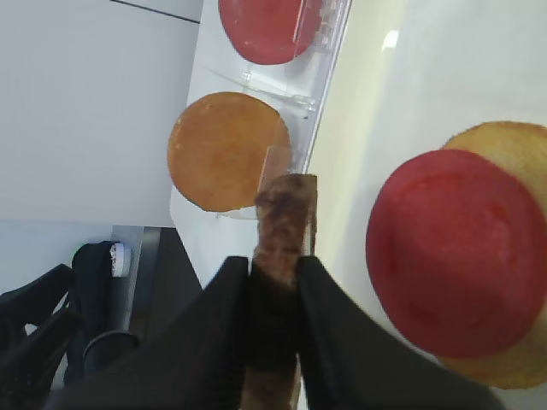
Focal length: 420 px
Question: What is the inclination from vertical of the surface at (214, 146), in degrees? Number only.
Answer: 5

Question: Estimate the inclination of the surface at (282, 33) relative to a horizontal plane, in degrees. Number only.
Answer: 66

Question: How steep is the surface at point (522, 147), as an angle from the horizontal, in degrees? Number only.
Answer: 13

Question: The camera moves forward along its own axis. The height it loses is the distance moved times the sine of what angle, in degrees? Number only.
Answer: 25

